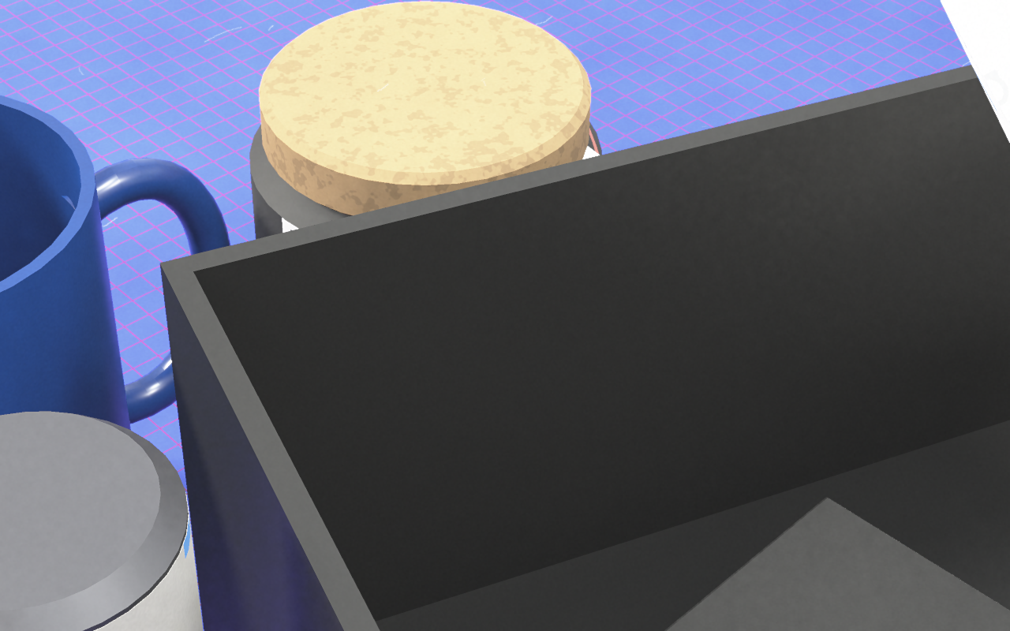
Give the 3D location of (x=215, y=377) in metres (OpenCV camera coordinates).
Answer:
(-0.054, 0.011, 0.361)

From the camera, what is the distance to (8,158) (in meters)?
0.46

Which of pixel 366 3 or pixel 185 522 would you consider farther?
pixel 366 3

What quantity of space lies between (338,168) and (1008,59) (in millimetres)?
211

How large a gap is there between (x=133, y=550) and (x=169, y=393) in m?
0.19

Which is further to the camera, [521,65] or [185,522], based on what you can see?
[521,65]

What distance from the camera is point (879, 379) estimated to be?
494 mm

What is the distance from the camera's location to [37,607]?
0.973 feet

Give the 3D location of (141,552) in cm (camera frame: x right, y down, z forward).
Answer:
(-5.7, 3.7, 30.6)

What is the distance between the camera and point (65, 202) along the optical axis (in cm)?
45.0

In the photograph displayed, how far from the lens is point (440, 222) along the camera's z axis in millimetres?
402

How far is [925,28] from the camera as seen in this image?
0.69 metres

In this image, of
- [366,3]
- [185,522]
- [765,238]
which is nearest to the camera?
[185,522]

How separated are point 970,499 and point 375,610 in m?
0.16

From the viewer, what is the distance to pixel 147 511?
1.025ft

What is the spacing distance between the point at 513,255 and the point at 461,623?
10.2 cm

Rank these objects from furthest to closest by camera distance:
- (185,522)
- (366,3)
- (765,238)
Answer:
(366,3), (765,238), (185,522)

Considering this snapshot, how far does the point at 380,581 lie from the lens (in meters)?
0.46

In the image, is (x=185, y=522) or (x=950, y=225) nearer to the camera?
(x=185, y=522)

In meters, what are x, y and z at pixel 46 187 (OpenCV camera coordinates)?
(-0.106, -0.030, 0.453)

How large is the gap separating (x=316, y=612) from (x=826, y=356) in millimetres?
191

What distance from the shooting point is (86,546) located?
30.6 centimetres

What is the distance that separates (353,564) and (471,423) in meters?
0.04
